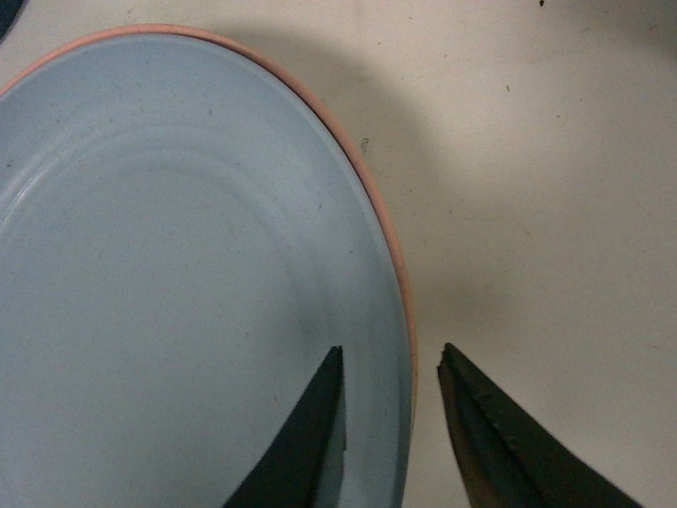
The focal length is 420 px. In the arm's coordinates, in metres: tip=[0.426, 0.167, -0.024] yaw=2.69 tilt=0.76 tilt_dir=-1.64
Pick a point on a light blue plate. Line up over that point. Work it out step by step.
Light blue plate: at (194, 248)
Going straight down, the gripper lands at: (393, 349)
Error right in the picture ≈ -0.073 m
Error up in the picture ≈ 0.034 m
Picture right, in the arm's axes = (cos(yaw), sin(yaw)) = (cos(2.69), sin(2.69)) = (-0.900, 0.436)
Picture up, in the arm's axes = (-sin(yaw), cos(yaw)) = (-0.436, -0.900)
Move = error right * picture right + error up * picture up = -0.073 * (-0.900, 0.436) + 0.034 * (-0.436, -0.900) = (0.051, -0.062) m
Target = tip + move = (0.426, 0.167) + (0.051, -0.062) = (0.477, 0.105) m
Distance to move = sqrt(0.051^2 + (-0.062)^2) = 0.080 m
Lined up before the move (within 0.02 m)? 0.080 >= 0.02, so no
